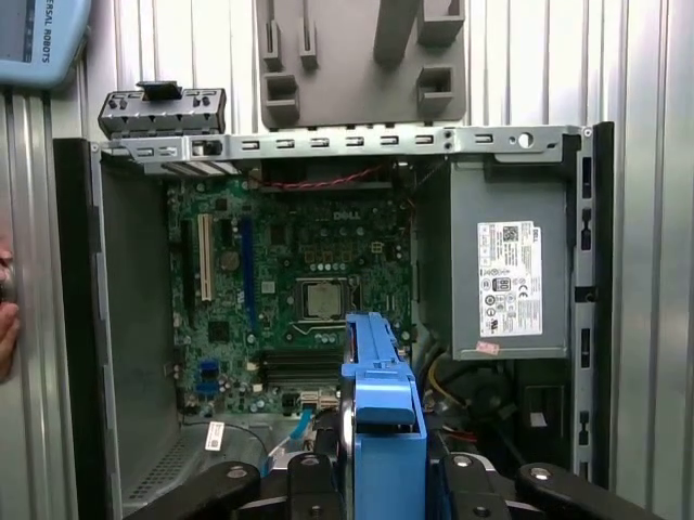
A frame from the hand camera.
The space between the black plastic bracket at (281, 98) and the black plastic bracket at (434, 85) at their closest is 115 mm.
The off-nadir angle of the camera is 2°.
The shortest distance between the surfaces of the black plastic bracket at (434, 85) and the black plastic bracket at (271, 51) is 133 mm.
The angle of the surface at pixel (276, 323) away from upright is 90°.
